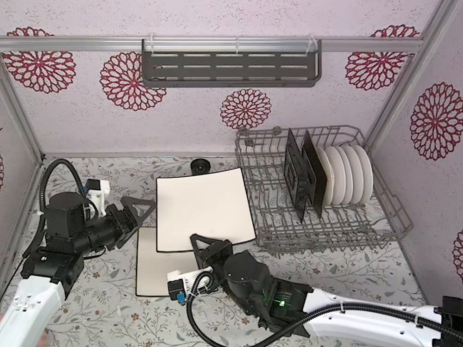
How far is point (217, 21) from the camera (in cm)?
91.9
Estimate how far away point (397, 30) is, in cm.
94.4
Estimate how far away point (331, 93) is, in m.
1.10
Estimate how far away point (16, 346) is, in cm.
45.2
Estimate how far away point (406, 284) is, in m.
0.93
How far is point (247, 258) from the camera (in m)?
0.57
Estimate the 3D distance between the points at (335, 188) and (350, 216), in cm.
12.4
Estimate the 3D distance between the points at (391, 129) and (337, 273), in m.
0.54
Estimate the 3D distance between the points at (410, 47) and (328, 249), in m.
0.60
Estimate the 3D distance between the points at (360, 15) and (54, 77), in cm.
87.7
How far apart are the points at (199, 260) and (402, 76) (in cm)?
85.6
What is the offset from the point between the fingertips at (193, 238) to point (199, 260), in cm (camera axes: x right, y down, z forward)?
1.1, 3.0, -8.8
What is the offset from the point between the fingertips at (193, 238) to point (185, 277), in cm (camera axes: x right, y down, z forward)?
-1.7, 6.0, -9.7
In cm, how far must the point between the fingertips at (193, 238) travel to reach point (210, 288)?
13.7
